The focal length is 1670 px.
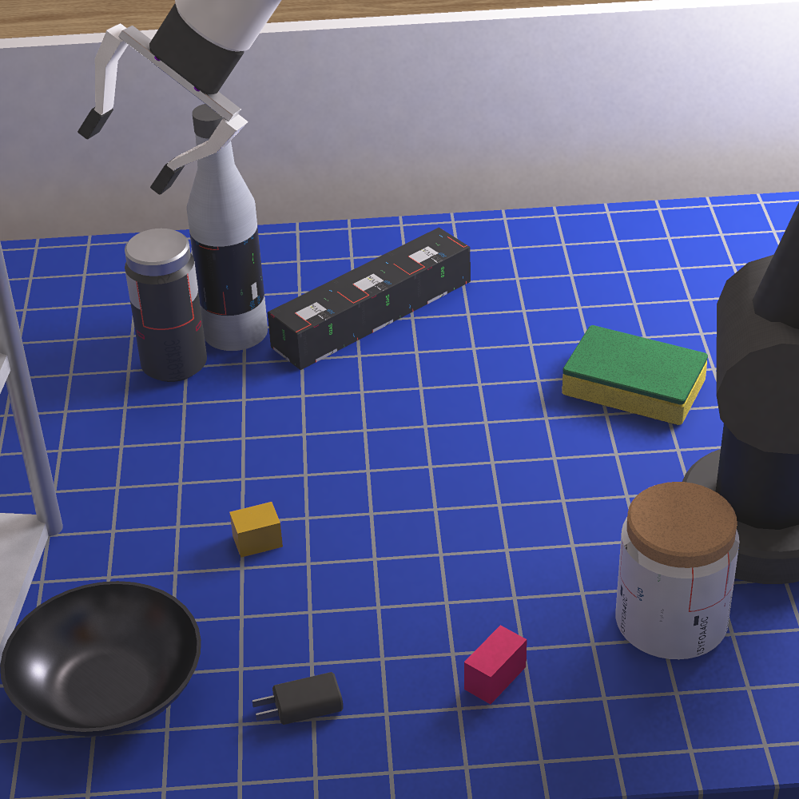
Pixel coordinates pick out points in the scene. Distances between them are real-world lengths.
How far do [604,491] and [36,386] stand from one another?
1.697 feet

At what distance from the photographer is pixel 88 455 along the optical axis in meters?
1.424

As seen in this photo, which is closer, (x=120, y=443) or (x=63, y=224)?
(x=120, y=443)

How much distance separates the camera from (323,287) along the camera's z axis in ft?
5.021

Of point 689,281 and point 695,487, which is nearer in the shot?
point 695,487

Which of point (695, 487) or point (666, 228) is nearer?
point (695, 487)

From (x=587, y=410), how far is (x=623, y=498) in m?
0.114

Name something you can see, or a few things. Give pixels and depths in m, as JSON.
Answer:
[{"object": "sponge", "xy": [634, 374], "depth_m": 1.438}, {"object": "bowl", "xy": [101, 657], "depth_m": 1.240}]

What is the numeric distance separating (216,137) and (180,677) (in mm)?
386

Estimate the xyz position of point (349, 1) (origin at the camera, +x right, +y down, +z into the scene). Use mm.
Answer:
(-108, -863, 3633)

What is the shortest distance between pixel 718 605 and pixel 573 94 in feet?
2.220

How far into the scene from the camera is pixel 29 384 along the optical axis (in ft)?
4.121

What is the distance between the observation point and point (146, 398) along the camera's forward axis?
1480 mm

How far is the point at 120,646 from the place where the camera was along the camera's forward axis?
124.8 centimetres

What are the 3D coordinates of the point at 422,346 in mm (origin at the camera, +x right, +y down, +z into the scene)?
(21, -48, 1526)

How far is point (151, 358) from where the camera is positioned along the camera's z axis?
147.7 cm

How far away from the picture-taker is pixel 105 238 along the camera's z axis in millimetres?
1679

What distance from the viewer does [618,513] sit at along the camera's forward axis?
134.8 centimetres
